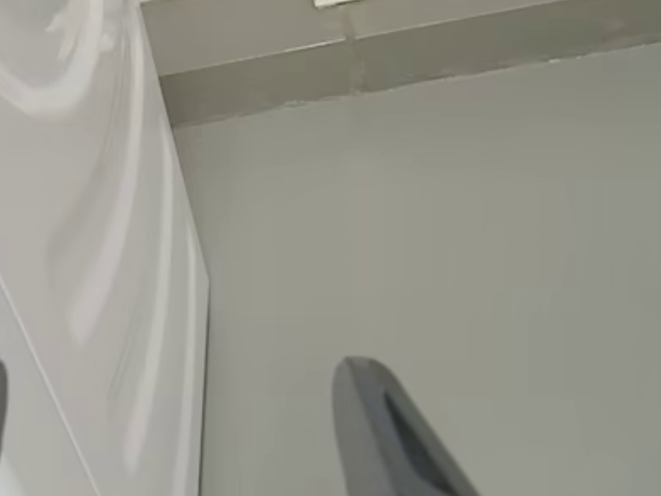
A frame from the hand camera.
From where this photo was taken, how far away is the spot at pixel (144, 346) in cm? 48.1
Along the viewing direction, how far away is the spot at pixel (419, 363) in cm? 67.7
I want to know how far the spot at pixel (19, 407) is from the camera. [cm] 27.2
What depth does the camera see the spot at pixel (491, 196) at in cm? 85.3
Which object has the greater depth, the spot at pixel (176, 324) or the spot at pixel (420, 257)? spot at pixel (420, 257)
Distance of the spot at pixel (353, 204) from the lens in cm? 87.1
